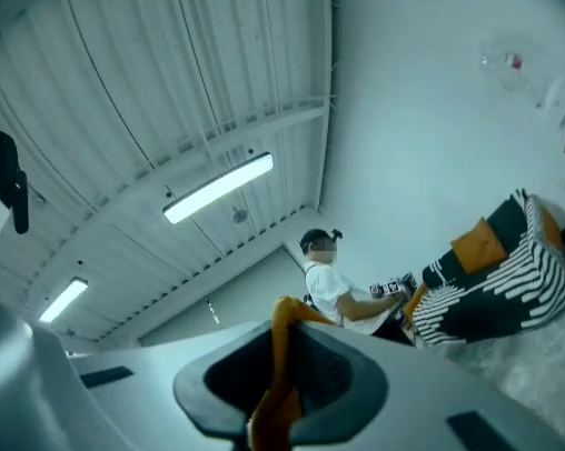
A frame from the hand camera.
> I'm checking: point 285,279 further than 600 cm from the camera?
no
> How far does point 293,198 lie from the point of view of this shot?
292 cm, roughly.
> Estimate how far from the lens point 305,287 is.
The depth is 269 cm.
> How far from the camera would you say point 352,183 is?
Looks like 223 cm.
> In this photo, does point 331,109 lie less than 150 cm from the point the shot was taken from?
no
